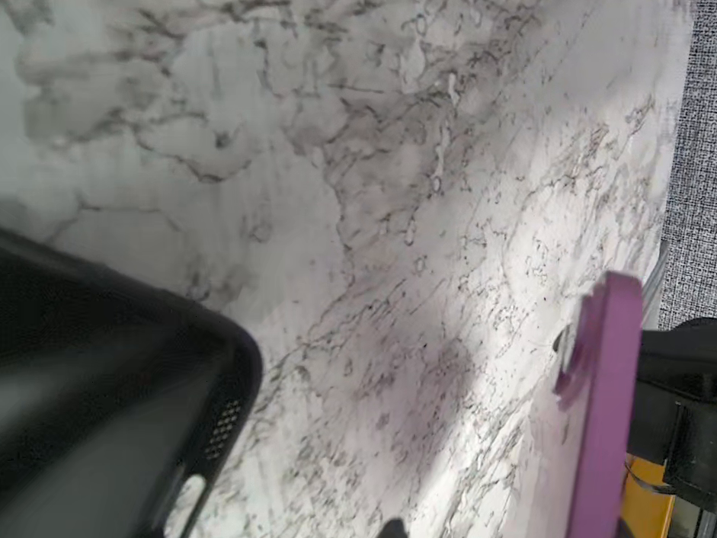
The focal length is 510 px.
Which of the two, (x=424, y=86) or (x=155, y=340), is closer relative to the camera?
(x=155, y=340)

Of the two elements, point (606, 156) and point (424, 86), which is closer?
point (424, 86)

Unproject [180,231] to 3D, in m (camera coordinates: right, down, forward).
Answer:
(-0.032, -0.007, 0.113)

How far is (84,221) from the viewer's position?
3.96 inches

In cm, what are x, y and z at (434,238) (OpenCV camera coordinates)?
(2.8, -1.0, 18.1)

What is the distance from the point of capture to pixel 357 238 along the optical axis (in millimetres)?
151

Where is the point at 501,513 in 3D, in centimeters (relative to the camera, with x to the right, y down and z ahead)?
(8.6, 13.6, 29.6)

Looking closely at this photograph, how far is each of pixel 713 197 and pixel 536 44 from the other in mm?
533

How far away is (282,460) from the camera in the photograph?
0.485ft

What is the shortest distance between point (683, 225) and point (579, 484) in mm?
680

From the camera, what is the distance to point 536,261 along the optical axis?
26.1 centimetres

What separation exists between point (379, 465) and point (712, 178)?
616 millimetres

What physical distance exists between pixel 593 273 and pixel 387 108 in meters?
0.270

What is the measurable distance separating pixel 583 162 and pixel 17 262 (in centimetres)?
27.2

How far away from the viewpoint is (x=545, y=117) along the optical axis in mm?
231

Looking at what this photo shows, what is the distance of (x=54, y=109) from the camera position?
0.307 ft

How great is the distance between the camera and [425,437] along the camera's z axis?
206 millimetres

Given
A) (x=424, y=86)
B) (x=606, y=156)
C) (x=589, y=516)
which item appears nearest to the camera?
(x=589, y=516)

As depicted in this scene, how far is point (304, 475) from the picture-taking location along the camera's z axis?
156mm

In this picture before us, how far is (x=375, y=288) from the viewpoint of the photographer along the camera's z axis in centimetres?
16.1

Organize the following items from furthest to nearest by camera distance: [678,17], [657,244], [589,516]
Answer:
[657,244] → [678,17] → [589,516]

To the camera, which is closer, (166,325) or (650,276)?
(166,325)

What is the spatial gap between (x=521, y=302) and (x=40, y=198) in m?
0.209
